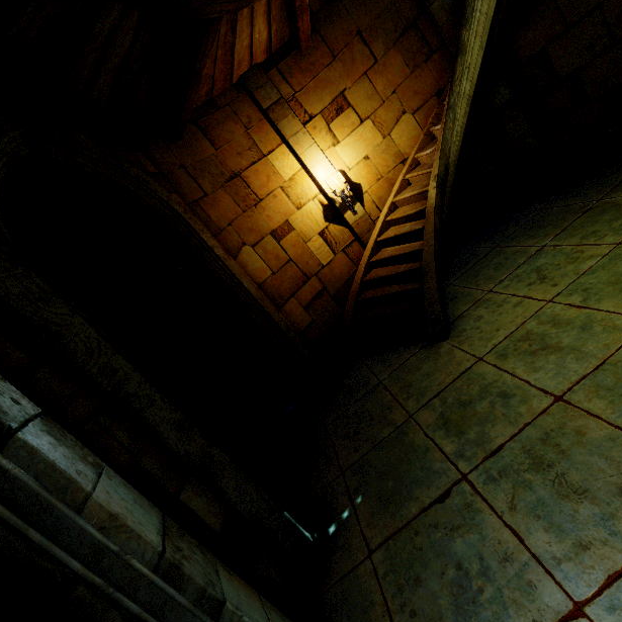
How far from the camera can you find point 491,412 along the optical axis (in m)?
3.32

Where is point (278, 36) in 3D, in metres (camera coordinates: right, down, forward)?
(-0.63, -5.35, 6.28)

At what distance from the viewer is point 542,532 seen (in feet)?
7.42

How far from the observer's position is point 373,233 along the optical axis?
24.1ft

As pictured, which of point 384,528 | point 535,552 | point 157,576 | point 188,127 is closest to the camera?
point 157,576

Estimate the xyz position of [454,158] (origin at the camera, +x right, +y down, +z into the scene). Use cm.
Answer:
(219, -234, 492)

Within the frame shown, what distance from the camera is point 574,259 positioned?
434 centimetres

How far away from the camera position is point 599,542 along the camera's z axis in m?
2.03

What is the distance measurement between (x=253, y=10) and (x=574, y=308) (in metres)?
6.31

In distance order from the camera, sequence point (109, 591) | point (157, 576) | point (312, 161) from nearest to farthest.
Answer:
point (109, 591) < point (157, 576) < point (312, 161)

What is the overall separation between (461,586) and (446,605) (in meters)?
0.17

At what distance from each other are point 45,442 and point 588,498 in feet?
10.5

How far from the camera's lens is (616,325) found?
3151mm

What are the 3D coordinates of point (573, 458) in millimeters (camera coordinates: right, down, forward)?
(2023, 1132, 2491)

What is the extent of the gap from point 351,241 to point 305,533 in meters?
5.74

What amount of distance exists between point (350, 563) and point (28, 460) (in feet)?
9.71

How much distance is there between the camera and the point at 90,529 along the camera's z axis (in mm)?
1188

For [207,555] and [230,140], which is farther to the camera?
[230,140]

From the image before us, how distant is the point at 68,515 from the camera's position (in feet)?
3.82

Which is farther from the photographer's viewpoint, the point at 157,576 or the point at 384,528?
the point at 384,528

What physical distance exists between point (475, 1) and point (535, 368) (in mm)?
4393

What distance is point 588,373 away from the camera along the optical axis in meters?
2.95

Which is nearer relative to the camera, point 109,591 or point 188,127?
point 109,591
